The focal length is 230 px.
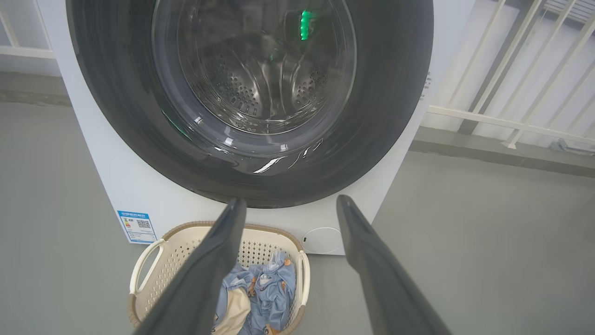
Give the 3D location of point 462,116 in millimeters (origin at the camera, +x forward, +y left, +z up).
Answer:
(1266, -929, 267)

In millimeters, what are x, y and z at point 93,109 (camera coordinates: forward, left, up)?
(351, 323, 87)

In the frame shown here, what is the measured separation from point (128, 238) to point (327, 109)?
539 millimetres

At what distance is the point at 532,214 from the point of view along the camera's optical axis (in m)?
0.910

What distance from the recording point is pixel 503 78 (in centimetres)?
113.5

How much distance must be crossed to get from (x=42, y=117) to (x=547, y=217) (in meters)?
2.203

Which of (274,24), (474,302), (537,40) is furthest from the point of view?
(537,40)

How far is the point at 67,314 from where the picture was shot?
0.406 metres

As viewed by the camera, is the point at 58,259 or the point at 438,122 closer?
the point at 58,259

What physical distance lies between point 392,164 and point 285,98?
24.1 cm

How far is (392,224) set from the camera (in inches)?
29.58

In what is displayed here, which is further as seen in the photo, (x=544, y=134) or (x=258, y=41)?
(x=544, y=134)

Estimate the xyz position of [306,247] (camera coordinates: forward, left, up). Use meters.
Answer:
(0.577, -0.022, -0.212)

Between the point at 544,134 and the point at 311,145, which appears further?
the point at 544,134

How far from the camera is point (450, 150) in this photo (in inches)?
49.52

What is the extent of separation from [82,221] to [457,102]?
166.6 cm

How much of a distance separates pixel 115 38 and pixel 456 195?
115.6 centimetres

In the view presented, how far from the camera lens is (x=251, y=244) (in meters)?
0.512

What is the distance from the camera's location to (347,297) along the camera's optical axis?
0.530 metres

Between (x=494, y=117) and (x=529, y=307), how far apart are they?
3.540 feet

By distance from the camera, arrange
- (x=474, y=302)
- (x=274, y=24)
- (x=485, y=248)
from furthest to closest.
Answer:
(x=485, y=248) → (x=474, y=302) → (x=274, y=24)

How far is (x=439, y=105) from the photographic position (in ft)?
4.154

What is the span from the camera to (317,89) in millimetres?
389
